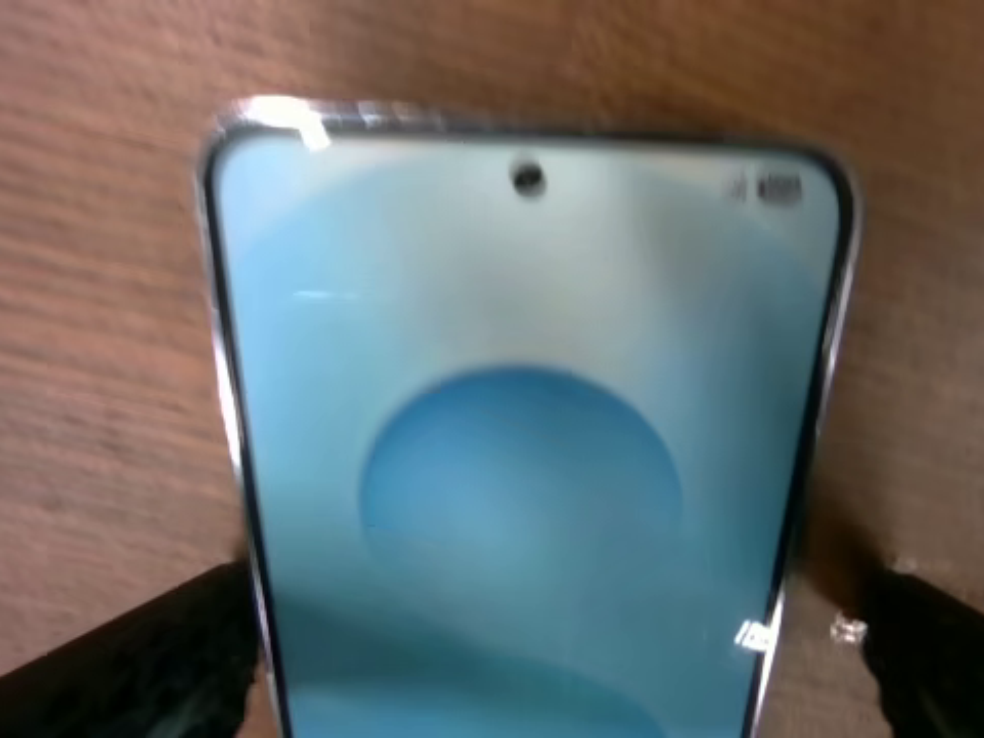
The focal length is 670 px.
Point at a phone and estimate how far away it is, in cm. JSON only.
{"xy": [527, 308], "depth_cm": 7.3}
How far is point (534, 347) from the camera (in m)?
0.07
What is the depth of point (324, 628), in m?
0.09
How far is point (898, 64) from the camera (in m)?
0.07
